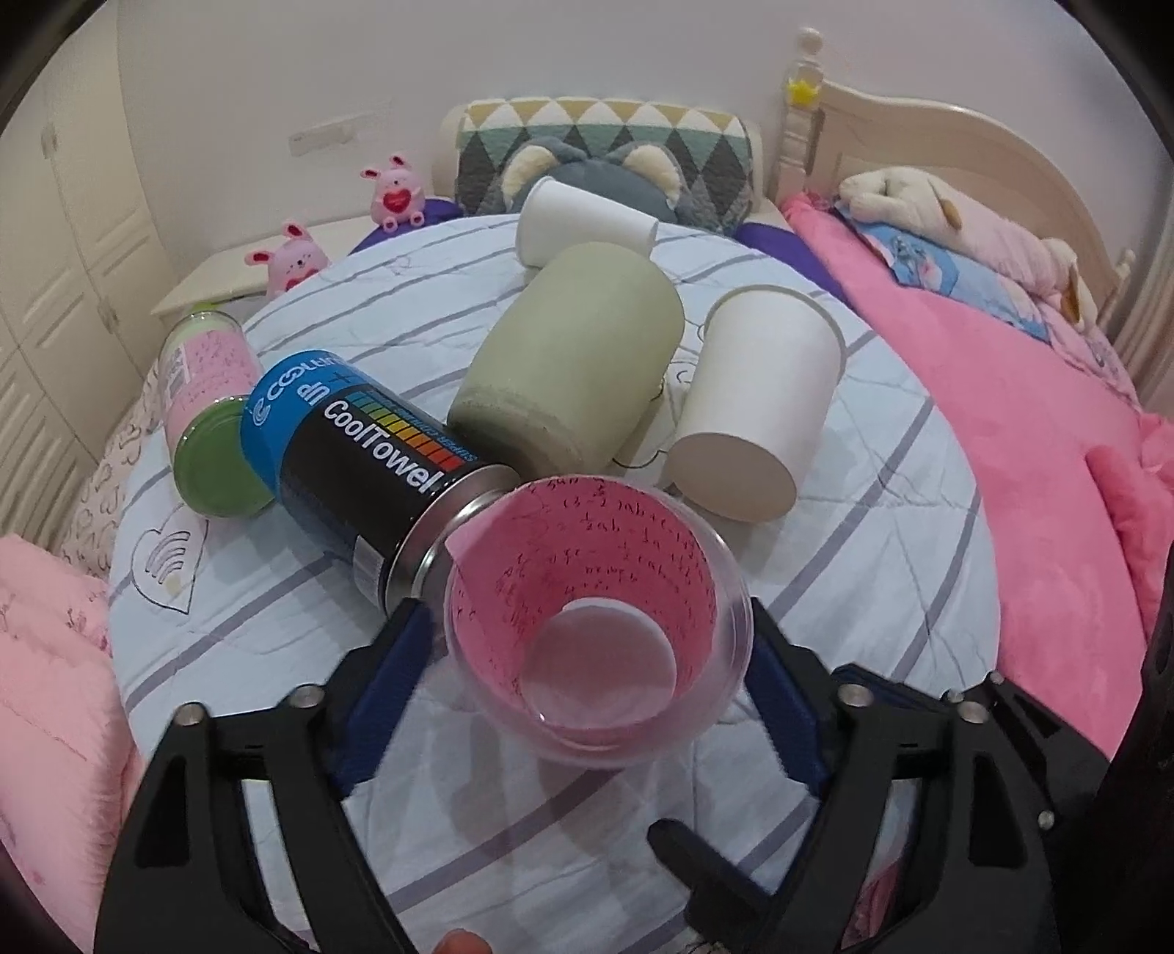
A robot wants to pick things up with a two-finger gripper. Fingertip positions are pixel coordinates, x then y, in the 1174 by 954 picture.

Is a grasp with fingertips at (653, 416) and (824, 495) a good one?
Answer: Yes

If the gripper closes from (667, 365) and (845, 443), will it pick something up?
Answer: Yes

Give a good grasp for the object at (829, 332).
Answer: [[668, 367], [844, 441]]

